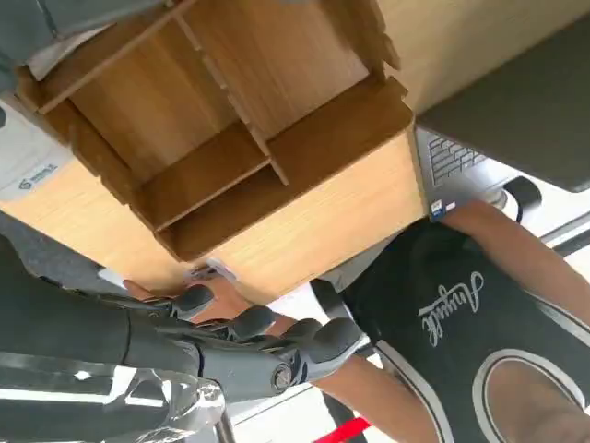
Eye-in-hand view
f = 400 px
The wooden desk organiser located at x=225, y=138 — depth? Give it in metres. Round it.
Approximately 0.29 metres.
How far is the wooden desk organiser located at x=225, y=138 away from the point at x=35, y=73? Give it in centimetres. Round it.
Roughly 13 centimetres in a straight line.
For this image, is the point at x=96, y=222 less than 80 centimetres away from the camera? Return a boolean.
true
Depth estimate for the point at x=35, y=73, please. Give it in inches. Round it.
Somewhere near 9 inches.
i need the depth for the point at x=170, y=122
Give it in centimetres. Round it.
Looks like 28 centimetres.
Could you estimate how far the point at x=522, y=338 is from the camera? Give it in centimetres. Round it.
77 centimetres or so.
